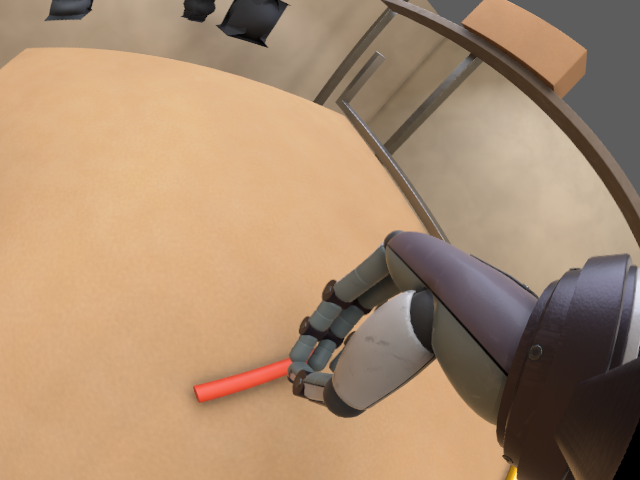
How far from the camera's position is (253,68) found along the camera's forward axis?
146.9 centimetres

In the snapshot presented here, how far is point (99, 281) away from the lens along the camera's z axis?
0.17 m

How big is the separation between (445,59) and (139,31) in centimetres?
233.2

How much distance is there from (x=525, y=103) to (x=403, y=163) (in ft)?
3.86

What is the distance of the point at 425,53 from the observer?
1.74 meters

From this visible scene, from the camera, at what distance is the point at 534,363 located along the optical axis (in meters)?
0.03

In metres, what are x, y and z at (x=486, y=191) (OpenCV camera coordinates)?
(1.196, -0.348, 1.540)

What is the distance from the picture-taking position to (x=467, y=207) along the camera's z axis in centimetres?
166.0

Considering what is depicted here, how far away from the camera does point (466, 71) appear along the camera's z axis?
0.81m

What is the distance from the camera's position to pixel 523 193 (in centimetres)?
132.7

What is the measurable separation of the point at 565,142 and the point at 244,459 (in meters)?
2.09

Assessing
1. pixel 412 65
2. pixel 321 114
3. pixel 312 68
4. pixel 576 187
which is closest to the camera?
pixel 321 114

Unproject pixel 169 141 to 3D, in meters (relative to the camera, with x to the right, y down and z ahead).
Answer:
(-0.229, -0.150, 0.321)

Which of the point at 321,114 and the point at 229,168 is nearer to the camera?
the point at 229,168

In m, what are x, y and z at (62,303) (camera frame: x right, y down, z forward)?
(-0.229, 0.056, 0.138)

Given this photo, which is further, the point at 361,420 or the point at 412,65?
the point at 412,65

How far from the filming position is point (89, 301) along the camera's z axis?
158mm

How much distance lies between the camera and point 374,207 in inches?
22.13

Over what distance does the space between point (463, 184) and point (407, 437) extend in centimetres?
184.4

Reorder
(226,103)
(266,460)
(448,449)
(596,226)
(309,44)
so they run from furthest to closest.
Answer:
(309,44)
(596,226)
(226,103)
(448,449)
(266,460)

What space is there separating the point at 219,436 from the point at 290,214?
30.7 centimetres

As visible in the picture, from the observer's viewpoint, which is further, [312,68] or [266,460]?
[312,68]

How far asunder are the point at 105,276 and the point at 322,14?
190.6cm
